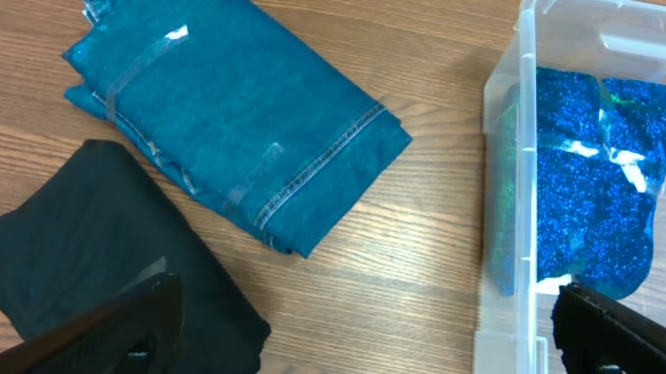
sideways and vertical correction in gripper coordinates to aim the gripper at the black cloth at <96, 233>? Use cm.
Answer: 22.9 cm to the left; 12.9 cm down.
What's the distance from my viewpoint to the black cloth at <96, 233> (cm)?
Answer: 32.5 cm.
